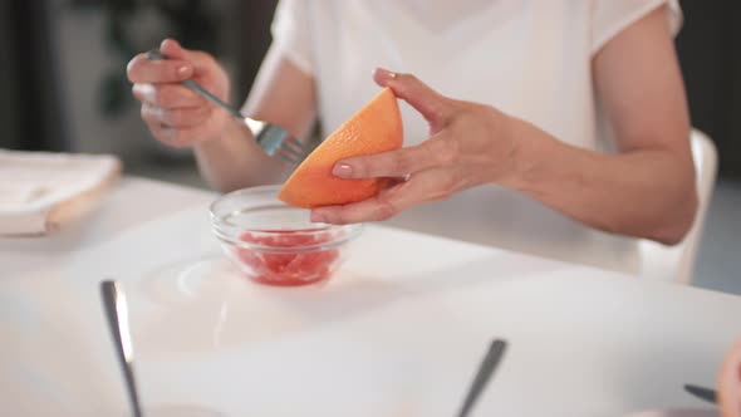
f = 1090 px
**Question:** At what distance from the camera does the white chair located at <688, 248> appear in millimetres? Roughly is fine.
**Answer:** 1036 millimeters

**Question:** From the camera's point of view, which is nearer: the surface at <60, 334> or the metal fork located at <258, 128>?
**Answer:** The surface at <60, 334>

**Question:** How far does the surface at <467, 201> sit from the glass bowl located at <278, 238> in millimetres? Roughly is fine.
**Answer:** 341 millimeters

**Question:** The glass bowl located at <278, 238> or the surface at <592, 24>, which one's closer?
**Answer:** The glass bowl located at <278, 238>

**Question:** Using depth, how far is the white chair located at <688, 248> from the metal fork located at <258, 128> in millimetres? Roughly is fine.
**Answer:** 431 millimeters

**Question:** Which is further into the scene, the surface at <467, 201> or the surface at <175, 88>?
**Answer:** The surface at <467, 201>

